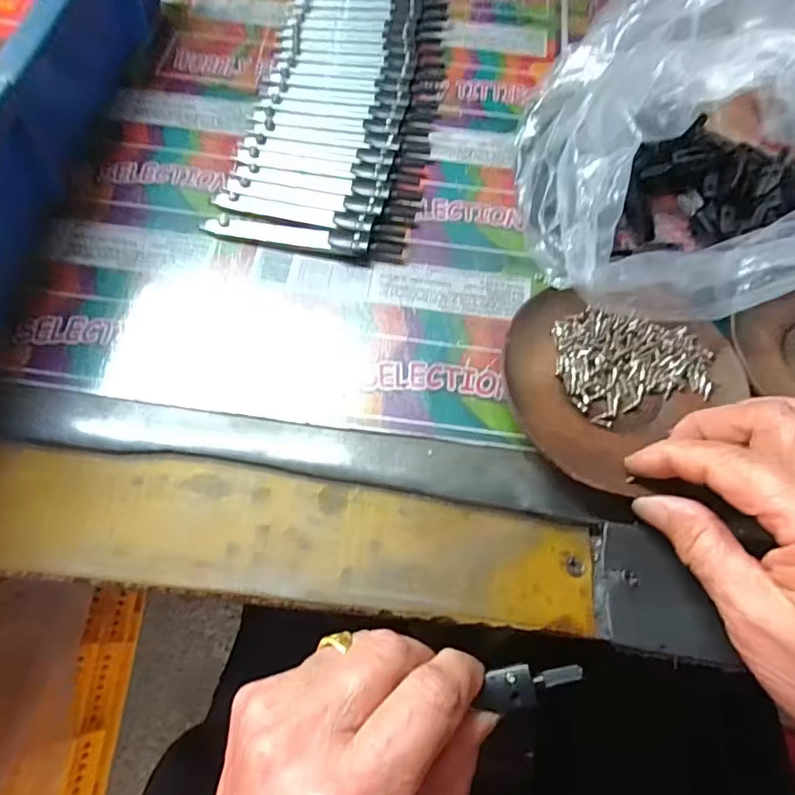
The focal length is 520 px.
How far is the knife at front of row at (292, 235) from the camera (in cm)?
29.2
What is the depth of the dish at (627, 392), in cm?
24.7
